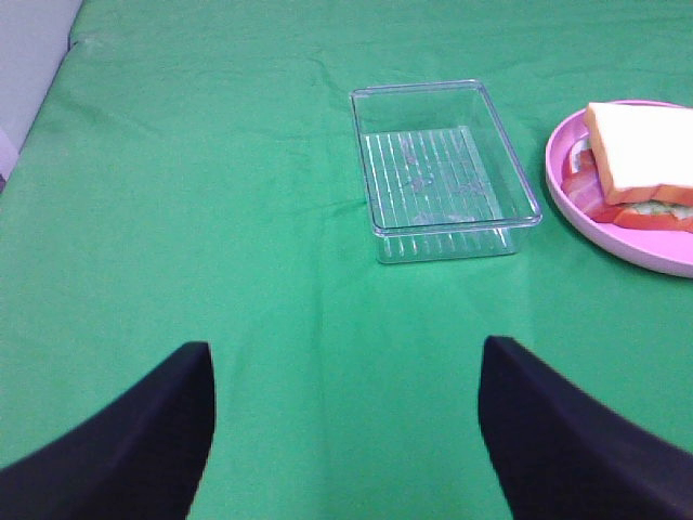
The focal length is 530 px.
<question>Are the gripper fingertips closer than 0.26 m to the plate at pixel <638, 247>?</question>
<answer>No</answer>
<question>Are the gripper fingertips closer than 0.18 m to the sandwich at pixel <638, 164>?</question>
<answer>No</answer>
